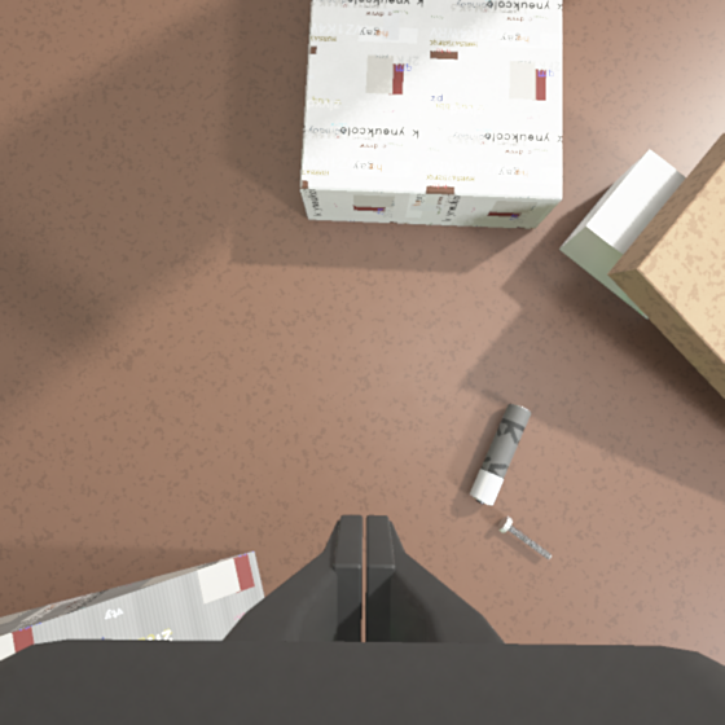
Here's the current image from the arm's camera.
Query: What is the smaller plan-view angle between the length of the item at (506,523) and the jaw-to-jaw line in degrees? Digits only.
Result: 36
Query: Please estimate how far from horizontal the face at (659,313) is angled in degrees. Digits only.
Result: 90
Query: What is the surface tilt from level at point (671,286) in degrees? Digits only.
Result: 15
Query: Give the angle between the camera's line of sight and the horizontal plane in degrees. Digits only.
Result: 84
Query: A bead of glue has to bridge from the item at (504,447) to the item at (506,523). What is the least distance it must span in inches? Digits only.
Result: 0.3
